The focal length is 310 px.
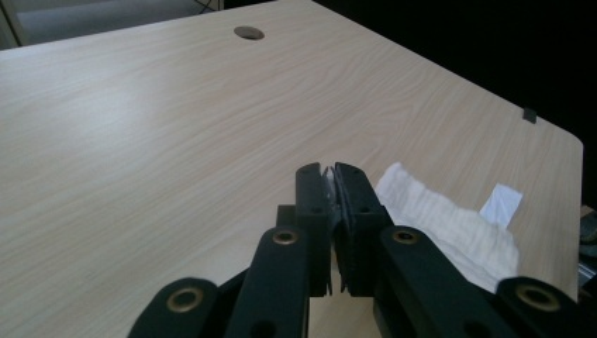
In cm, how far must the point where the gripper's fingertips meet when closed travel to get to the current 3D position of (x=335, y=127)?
26.7

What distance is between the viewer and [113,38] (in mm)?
396

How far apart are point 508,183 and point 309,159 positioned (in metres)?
0.25

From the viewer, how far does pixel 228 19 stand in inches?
20.12

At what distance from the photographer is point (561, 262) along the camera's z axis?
300mm

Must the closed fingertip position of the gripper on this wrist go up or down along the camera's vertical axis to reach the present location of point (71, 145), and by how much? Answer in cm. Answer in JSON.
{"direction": "up", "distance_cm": 2.8}

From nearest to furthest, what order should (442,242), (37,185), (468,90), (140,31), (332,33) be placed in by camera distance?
(37,185)
(442,242)
(140,31)
(468,90)
(332,33)

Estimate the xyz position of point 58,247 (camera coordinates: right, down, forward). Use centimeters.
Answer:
(-16.6, 5.4, 21.0)

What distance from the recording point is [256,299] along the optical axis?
0.175ft

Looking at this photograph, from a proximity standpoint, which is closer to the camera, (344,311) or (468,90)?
(344,311)

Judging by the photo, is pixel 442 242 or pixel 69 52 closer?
pixel 442 242

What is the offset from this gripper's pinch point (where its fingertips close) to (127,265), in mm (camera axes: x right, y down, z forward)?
(-129, 60, 98)

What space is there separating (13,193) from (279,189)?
20.5 centimetres

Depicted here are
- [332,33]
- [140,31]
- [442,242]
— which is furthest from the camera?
[332,33]

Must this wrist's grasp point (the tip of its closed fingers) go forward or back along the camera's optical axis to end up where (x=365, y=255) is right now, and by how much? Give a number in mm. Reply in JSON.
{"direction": "back", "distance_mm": 36}

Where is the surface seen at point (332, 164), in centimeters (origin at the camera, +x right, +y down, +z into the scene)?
(3.6, -0.6, 32.6)

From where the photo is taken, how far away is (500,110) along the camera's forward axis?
500 mm

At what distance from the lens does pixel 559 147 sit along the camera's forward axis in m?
0.46

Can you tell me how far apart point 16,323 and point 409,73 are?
1.812 ft

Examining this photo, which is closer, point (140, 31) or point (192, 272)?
point (192, 272)

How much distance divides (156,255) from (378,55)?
1.585ft

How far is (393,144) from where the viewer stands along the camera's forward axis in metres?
0.37

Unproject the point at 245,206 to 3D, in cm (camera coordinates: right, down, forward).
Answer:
(-4.6, 3.2, 26.6)

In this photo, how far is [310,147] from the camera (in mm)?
336

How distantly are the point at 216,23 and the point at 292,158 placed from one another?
1.014ft

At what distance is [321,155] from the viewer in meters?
0.33

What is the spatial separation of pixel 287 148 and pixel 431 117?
236 mm
